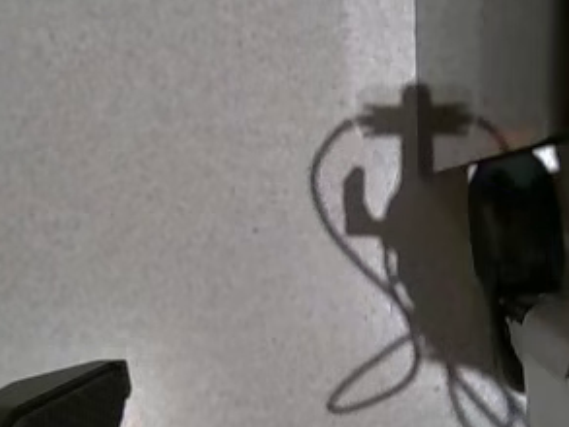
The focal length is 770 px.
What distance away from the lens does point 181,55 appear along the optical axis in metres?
0.606

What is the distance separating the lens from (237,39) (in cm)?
59.7

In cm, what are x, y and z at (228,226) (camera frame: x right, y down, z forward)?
(-4.2, 1.1, 60.2)

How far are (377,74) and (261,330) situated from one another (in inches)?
8.40

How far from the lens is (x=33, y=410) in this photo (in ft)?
0.283

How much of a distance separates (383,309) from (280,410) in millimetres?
115

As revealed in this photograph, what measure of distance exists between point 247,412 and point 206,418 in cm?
3.5

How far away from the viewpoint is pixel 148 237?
0.616 meters

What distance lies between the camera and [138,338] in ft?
2.034

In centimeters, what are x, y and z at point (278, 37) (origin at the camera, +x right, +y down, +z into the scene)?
(-0.3, -12.9, 59.0)

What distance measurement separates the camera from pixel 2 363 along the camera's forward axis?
645mm

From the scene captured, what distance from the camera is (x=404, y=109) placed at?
22.37 inches

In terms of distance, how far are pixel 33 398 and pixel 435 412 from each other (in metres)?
0.520

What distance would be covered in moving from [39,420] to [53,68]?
58.0cm

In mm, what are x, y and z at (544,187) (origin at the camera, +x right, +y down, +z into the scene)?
(186, -19, 535)

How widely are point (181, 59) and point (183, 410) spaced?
275mm

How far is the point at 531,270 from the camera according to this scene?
53.7cm

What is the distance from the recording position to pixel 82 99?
62.5 cm
